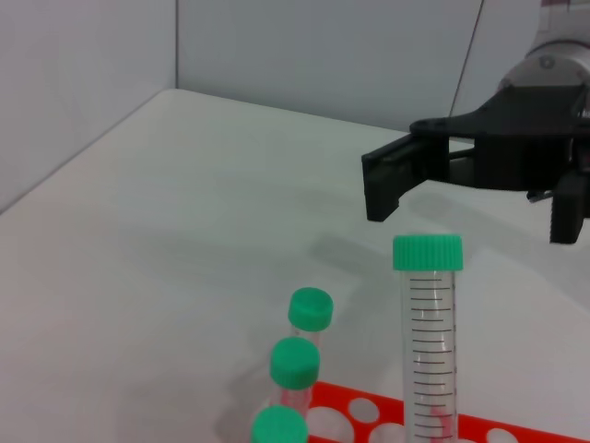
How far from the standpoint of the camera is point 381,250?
0.523 m

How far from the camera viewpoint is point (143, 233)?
501mm

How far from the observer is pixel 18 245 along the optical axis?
465 mm

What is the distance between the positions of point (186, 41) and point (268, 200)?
326 millimetres

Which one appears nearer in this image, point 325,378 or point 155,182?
point 325,378

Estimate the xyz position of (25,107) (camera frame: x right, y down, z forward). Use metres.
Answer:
(-0.229, -0.101, 0.494)

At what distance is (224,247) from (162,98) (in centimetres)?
34.8

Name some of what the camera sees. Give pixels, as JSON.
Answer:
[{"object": "tube", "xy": [427, 332]}]

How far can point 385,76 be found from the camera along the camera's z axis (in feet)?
2.478

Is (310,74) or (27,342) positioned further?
(310,74)

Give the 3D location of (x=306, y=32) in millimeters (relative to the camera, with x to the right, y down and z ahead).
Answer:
(23, -251, 742)

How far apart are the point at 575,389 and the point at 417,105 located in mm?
460

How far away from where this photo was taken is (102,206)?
0.528m

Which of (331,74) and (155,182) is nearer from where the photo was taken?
(155,182)

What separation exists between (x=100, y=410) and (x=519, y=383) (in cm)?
28.5

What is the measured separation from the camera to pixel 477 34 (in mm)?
708

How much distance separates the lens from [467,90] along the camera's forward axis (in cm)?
74.8

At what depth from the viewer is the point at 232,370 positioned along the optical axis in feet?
1.251
